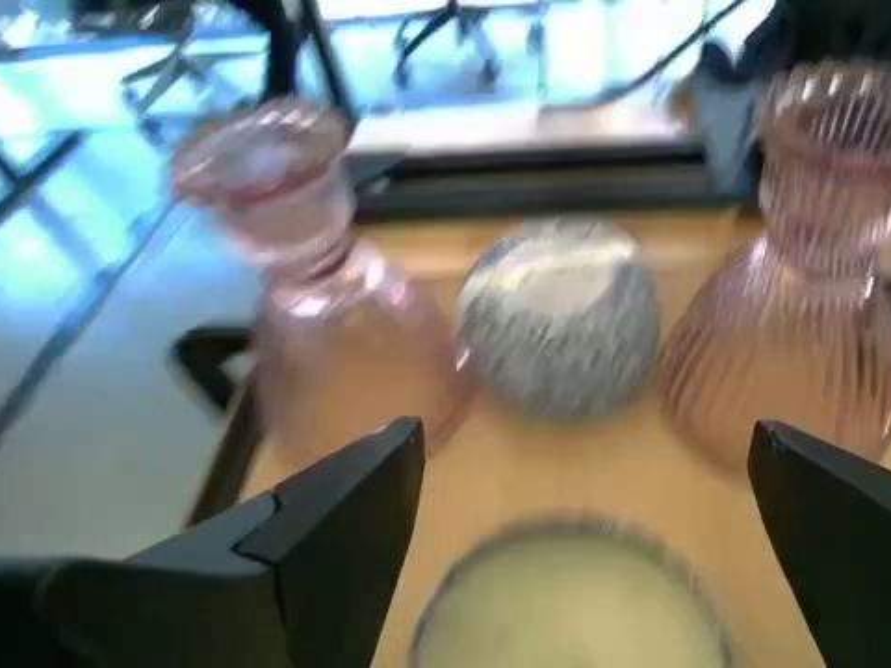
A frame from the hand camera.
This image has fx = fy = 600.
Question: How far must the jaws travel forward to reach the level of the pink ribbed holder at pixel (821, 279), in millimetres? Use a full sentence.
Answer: Looking down the gripper's axis, the fingertips are behind the pink ribbed holder at pixel (821, 279) by 36mm.

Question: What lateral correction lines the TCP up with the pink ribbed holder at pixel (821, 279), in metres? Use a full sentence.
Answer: Measured sideways from the fingers, the position of the pink ribbed holder at pixel (821, 279) is 0.056m to the right.

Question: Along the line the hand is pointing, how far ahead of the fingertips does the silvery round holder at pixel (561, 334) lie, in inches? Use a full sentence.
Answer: In the pointing direction, the distance still to close between the jaws and the silvery round holder at pixel (561, 334) is 2.1in.

